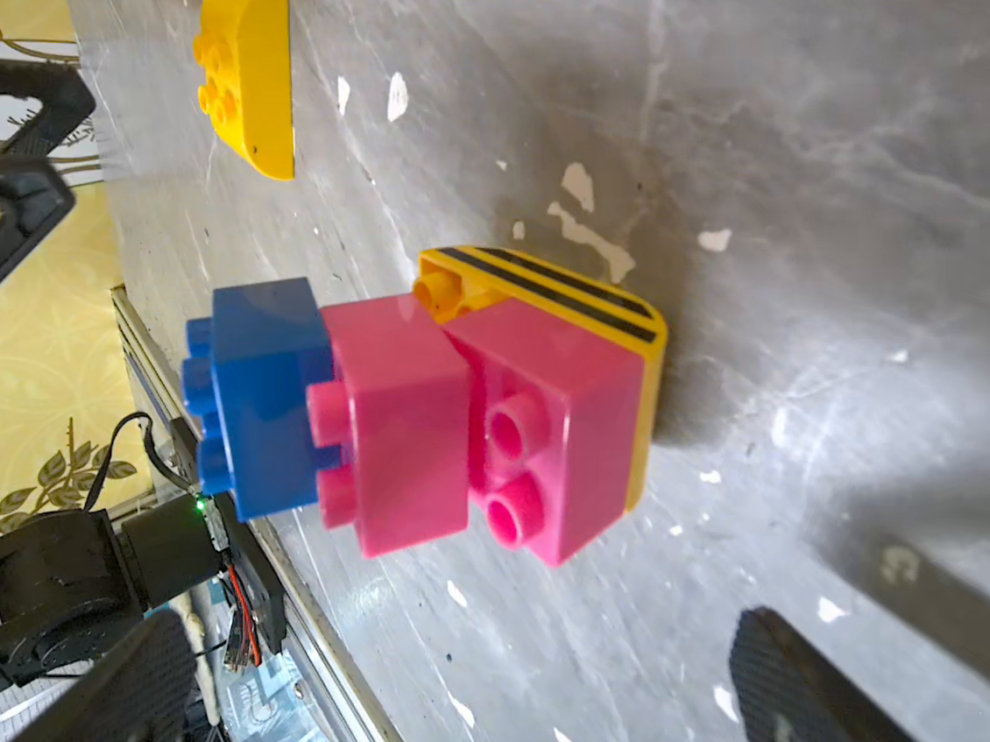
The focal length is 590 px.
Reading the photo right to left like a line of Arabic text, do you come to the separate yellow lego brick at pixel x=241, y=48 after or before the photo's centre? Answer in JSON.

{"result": "after"}

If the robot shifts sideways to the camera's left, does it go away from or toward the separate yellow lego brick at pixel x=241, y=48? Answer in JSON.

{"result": "toward"}

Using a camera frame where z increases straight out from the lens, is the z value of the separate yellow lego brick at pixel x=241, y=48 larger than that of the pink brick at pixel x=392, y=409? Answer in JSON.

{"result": "yes"}

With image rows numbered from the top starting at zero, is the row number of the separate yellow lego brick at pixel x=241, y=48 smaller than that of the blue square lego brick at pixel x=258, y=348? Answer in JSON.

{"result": "yes"}

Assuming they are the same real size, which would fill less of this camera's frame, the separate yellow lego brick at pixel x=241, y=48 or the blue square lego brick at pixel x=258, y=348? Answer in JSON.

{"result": "the separate yellow lego brick"}

